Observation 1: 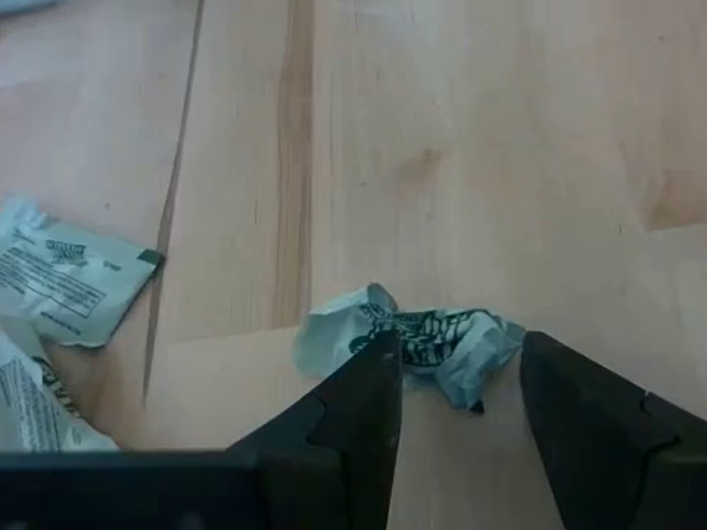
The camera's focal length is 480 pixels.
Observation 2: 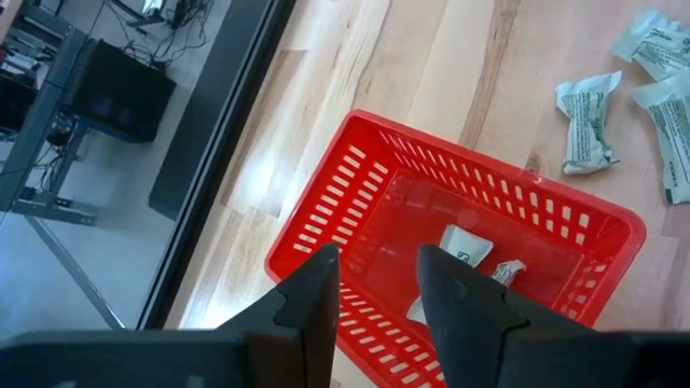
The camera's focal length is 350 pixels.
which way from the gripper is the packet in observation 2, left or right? right
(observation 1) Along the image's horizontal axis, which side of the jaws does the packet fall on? left
